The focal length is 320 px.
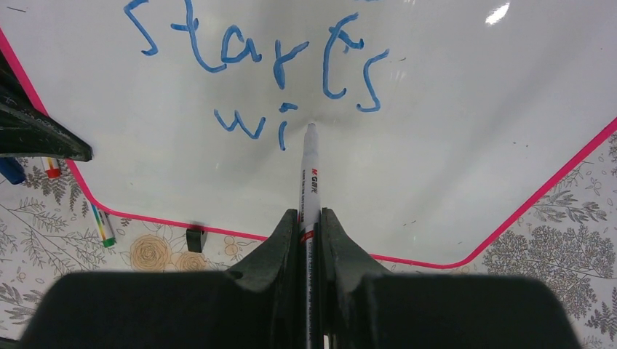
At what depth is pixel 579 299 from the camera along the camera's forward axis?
0.35 metres

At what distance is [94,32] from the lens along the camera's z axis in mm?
163

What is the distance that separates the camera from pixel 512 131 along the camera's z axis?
18.8 cm

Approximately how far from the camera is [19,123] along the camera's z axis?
0.20 metres

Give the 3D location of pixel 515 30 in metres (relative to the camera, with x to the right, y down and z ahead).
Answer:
(0.097, -0.070, 0.148)

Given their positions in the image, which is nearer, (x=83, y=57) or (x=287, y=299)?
(x=287, y=299)

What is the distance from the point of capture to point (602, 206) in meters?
0.35

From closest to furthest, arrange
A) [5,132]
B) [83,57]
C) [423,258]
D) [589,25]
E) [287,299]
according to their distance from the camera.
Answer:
1. [287,299]
2. [589,25]
3. [83,57]
4. [5,132]
5. [423,258]

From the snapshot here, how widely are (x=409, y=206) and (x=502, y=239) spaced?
0.17 metres

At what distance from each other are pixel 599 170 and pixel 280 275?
427 millimetres

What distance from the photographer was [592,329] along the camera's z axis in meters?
0.35

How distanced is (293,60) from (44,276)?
32.7 cm

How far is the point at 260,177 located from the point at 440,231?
15.6 cm

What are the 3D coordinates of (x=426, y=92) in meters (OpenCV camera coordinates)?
(0.063, -0.047, 0.174)

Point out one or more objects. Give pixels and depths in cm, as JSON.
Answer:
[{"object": "marker", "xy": [310, 171], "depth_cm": 15.3}]

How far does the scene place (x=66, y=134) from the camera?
8.40 inches

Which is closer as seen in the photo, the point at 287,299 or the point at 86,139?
the point at 287,299

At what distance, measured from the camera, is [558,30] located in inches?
5.77
